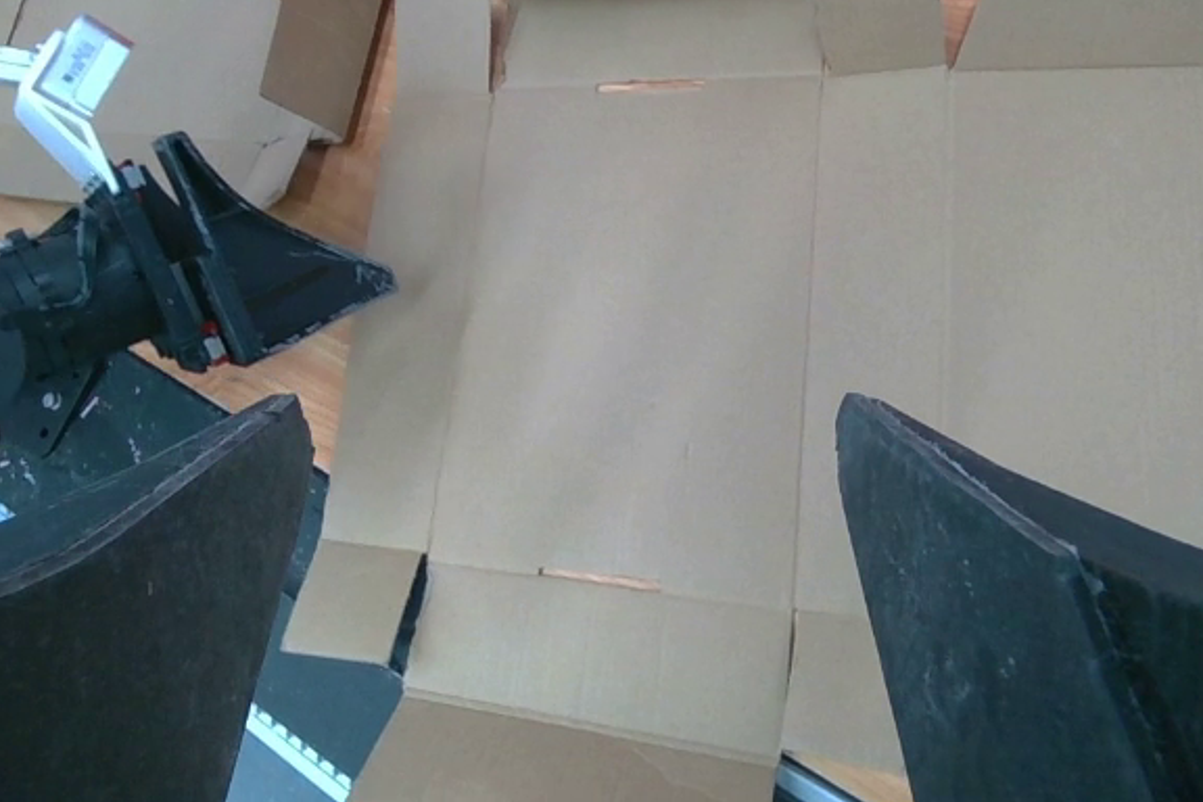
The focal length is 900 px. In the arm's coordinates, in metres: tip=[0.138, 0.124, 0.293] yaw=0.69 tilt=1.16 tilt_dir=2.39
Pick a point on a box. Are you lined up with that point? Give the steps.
Box: at (1099, 239)
Where the gripper would land if it went straight down: (749, 500)
Gap right in the image ≈ 0.159 m
Gap up in the image ≈ 0.108 m
Image right, in the arm's axes = (cos(yaw), sin(yaw)) = (cos(0.69), sin(0.69)) = (0.771, 0.637)
Image up, in the arm's axes = (-sin(yaw), cos(yaw)) = (-0.637, 0.771)
Move = gap right × image right + gap up × image up = 0.159 × (0.771, 0.637) + 0.108 × (-0.637, 0.771) = (0.054, 0.185) m
New position = tip + move = (0.138, 0.124) + (0.054, 0.185) = (0.192, 0.309) m
Length of the move = √(0.054² + 0.185²) = 0.193 m
Lined up (within 0.02 m)? 0.193 ≥ 0.02, so no
